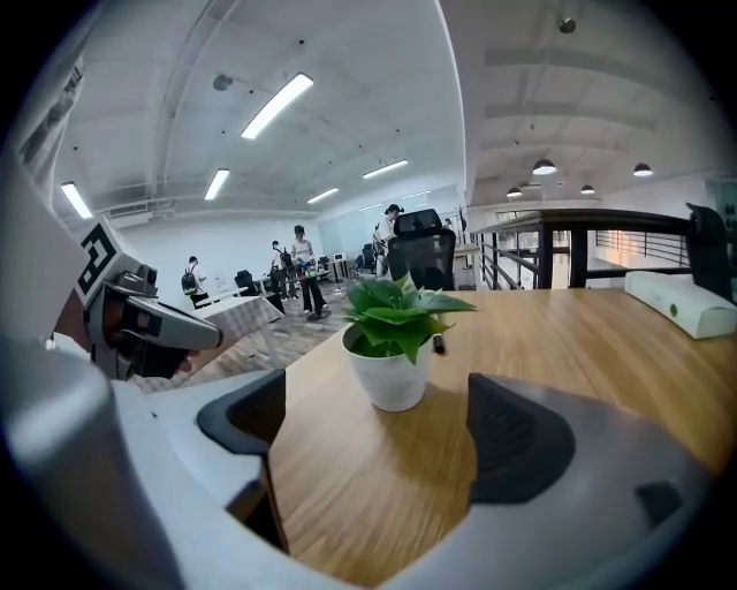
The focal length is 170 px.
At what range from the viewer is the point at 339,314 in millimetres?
2829

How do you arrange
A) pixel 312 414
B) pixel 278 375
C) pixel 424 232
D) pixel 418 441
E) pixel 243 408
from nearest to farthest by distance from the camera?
pixel 243 408, pixel 278 375, pixel 418 441, pixel 312 414, pixel 424 232

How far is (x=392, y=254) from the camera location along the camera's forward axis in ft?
4.383

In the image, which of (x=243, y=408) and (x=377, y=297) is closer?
(x=243, y=408)

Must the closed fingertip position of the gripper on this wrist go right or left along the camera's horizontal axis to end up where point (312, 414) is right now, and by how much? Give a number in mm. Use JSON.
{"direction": "left", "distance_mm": 75}

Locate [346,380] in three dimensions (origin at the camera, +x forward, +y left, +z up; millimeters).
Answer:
(253, 45, -143)

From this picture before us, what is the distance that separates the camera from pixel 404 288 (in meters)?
0.213

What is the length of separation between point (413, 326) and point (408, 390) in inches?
3.00

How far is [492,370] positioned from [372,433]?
0.187 meters

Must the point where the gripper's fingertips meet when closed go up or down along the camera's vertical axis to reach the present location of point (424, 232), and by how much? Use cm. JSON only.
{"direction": "up", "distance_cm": 48.4}

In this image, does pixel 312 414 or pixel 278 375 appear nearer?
pixel 278 375

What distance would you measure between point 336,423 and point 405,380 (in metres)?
0.104

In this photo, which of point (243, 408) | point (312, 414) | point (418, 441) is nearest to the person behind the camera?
point (243, 408)

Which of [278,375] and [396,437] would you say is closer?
[278,375]

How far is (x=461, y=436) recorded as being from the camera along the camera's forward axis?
0.441ft

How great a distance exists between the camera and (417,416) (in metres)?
0.172

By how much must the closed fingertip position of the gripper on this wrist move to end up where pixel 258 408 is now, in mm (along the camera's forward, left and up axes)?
(-53, 40, 5)

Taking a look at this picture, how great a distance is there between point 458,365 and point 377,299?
176 mm

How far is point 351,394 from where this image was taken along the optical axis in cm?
22.3

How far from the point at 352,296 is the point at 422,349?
0.093m

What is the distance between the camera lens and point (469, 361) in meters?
0.245

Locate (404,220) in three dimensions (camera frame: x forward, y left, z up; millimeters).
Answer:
(1229, -226, 519)

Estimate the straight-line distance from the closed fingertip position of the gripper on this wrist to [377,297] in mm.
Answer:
95

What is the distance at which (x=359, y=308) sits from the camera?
0.185 m

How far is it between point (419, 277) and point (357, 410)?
1.166 metres

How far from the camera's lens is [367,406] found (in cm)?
19.8

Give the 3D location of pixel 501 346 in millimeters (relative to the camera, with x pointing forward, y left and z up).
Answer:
(255, -222, -98)
